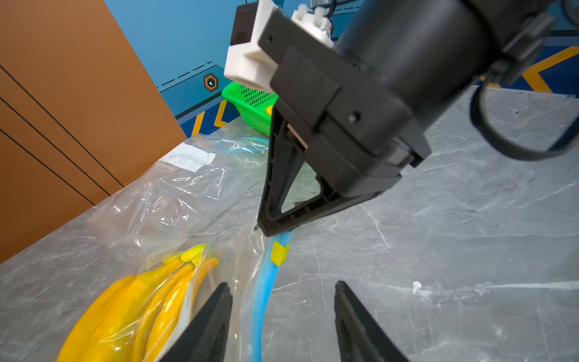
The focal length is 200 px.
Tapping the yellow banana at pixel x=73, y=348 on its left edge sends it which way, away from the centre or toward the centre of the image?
toward the centre

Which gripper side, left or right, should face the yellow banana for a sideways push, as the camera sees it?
left

